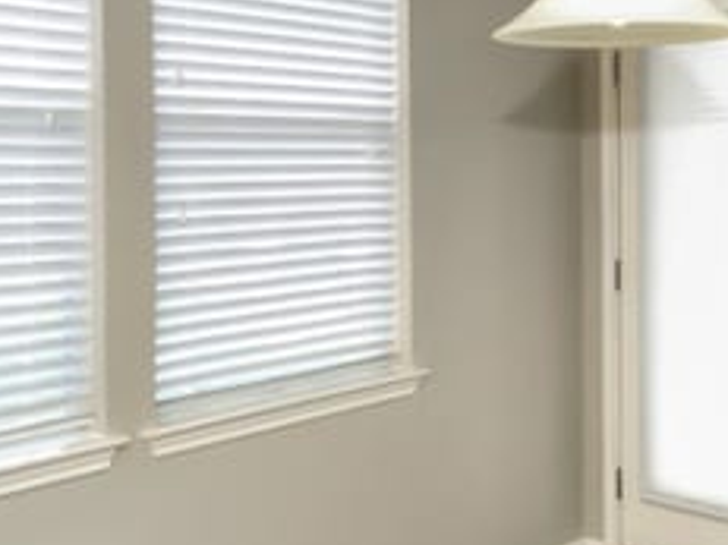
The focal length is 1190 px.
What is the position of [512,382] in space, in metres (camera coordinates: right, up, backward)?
(0.50, -0.37, -3.92)

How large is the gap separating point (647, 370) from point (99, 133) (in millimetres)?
2148

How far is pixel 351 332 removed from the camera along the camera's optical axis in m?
3.38

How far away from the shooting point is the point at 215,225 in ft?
9.92

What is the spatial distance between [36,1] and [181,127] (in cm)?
45

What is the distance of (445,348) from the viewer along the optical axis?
366cm

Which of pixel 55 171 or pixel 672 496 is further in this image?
pixel 672 496

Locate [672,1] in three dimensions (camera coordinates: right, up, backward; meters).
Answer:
(0.48, 0.42, -1.81)

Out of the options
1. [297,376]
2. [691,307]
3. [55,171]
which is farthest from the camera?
[691,307]

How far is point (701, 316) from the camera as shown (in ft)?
12.7

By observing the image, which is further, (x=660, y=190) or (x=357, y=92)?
(x=660, y=190)

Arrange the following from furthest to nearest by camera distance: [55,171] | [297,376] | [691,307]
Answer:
[691,307] > [297,376] > [55,171]

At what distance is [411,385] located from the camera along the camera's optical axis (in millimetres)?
3533

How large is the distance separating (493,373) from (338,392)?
0.72 m

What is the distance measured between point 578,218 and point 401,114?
0.98 m

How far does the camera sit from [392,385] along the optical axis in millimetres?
3472

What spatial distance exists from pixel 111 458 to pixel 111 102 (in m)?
0.82

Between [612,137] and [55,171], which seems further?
[612,137]

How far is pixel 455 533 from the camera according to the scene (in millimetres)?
3738

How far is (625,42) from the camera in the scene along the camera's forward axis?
7.21 feet

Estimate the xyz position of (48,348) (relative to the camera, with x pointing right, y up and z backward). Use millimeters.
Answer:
(-690, -167, -2722)

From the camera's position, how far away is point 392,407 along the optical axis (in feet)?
11.5

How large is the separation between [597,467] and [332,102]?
174 centimetres
